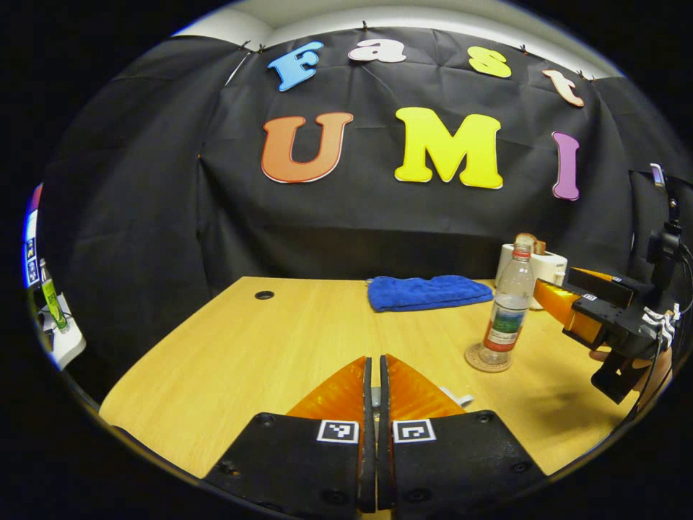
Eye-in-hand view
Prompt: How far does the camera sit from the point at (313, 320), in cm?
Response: 48.0 centimetres

